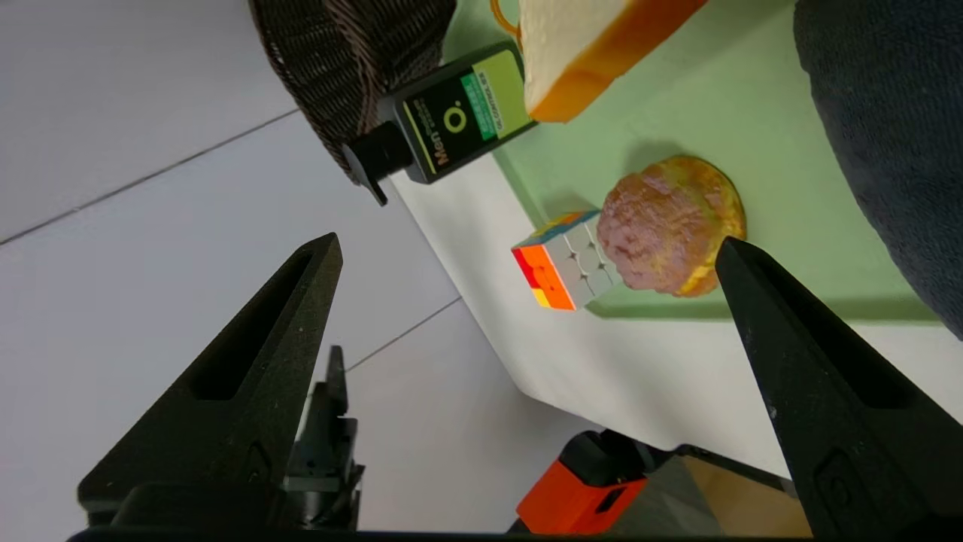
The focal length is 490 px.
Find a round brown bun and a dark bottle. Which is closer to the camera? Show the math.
Round brown bun: pixel (670, 217), depth ≈ 23.7 cm
Dark bottle: pixel (449, 115), depth ≈ 31.9 cm
Comparison: 23.7 < 31.9
Answer: round brown bun
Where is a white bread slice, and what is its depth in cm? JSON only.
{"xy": [587, 36], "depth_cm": 15.9}
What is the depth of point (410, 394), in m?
0.818
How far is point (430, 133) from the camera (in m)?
0.316
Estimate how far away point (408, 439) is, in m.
0.812
